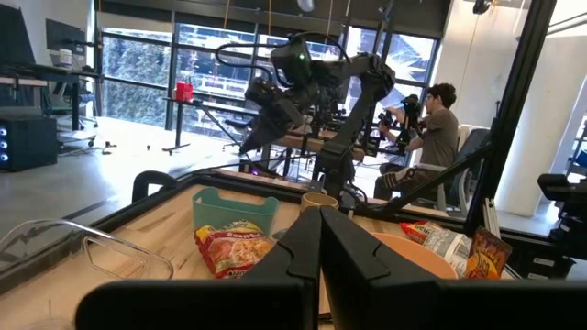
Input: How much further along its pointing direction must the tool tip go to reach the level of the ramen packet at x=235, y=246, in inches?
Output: Still 10.3in.
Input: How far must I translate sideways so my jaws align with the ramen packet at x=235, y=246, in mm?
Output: Something like 96mm left.
